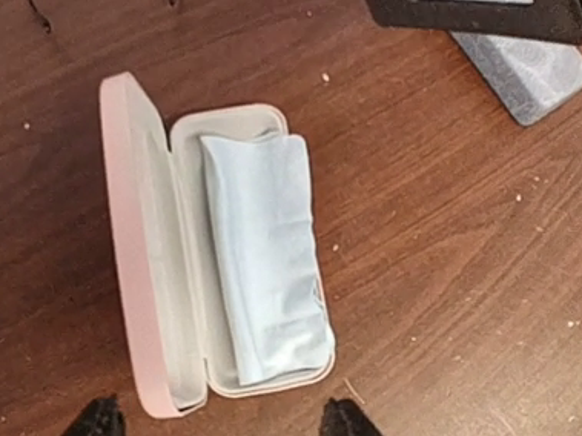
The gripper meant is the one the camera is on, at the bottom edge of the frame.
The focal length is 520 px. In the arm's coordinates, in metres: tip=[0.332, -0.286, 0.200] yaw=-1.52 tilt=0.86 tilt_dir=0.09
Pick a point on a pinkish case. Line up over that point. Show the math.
Pinkish case: pixel (160, 280)
Where the gripper would land: (235, 397)
Error right in the image: about -0.031 m
Error up in the image: about 0.052 m
Image right, in the arm's axes = (cos(yaw), sin(yaw)) = (cos(-1.52), sin(-1.52)) = (0.051, -0.999)
Image up, in the arm's axes = (-sin(yaw), cos(yaw)) = (0.999, 0.051)
Move = error right * image right + error up * image up = -0.031 * (0.051, -0.999) + 0.052 * (0.999, 0.051) = (0.050, 0.034) m
New position = tip + move = (0.332, -0.286) + (0.050, 0.034) = (0.382, -0.252) m
Distance to move = sqrt(0.050^2 + 0.034^2) = 0.060 m
Lined up before the move (within 0.02 m)? 0.060 >= 0.02, so no
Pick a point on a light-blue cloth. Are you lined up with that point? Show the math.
Light-blue cloth: pixel (258, 180)
Where the gripper would land: (235, 397)
Error right in the image: about 0.013 m
Error up in the image: about 0.122 m
Image right, in the arm's axes = (cos(yaw), sin(yaw)) = (cos(-1.52), sin(-1.52)) = (0.051, -0.999)
Image up, in the arm's axes = (-sin(yaw), cos(yaw)) = (0.999, 0.051)
Move = error right * image right + error up * image up = 0.013 * (0.051, -0.999) + 0.122 * (0.999, 0.051) = (0.123, -0.007) m
New position = tip + move = (0.332, -0.286) + (0.123, -0.007) = (0.455, -0.293) m
Distance to move = sqrt(0.123^2 + (-0.007)^2) = 0.123 m
Lined up (within 0.02 m)? 0.123 >= 0.02, so no
